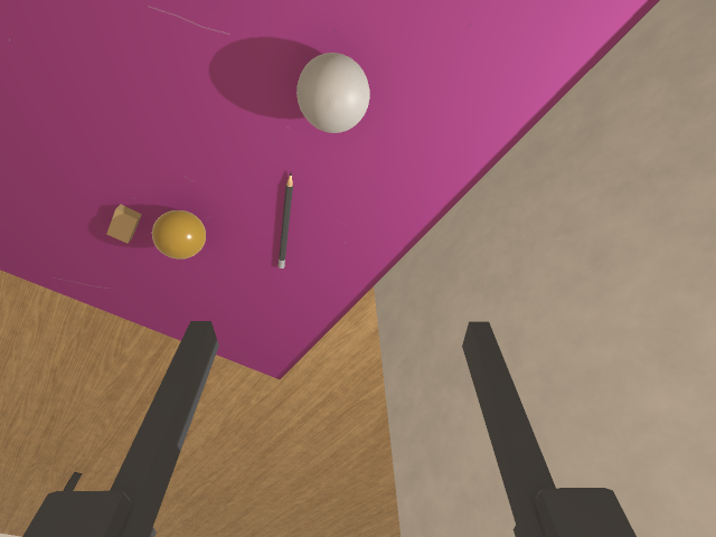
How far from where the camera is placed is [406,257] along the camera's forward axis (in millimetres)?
1031

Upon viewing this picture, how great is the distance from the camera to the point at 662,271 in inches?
18.73

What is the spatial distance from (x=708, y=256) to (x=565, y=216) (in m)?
0.23

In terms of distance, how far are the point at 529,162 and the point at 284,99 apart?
1.992 ft

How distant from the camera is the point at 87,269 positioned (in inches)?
19.47

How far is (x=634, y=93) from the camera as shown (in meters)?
0.65

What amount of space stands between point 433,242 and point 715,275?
0.58 m

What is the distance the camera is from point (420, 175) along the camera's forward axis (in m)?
0.43

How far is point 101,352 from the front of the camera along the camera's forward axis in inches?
73.21

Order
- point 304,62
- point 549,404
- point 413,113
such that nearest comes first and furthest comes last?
point 304,62, point 413,113, point 549,404

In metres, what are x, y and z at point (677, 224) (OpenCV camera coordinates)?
(0.417, -0.058, 0.488)

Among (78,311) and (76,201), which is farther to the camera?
(78,311)

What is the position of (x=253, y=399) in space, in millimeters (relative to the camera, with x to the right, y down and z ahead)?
(-601, 756, 2149)

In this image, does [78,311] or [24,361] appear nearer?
[78,311]

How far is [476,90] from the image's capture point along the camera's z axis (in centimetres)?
37.7

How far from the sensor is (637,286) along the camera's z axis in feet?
1.62

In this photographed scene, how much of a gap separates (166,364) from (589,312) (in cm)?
197.0
